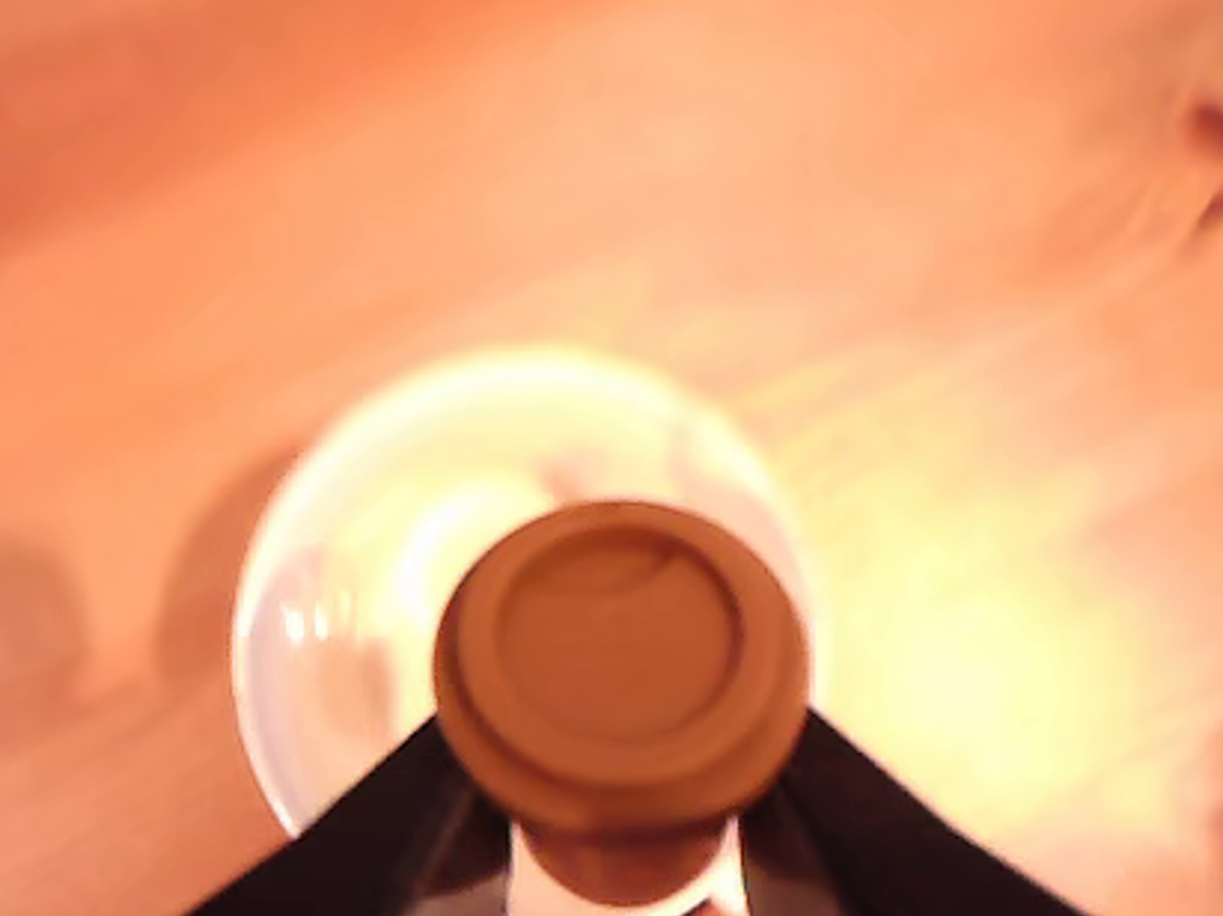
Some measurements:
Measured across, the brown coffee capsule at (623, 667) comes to 2.6 centimetres.
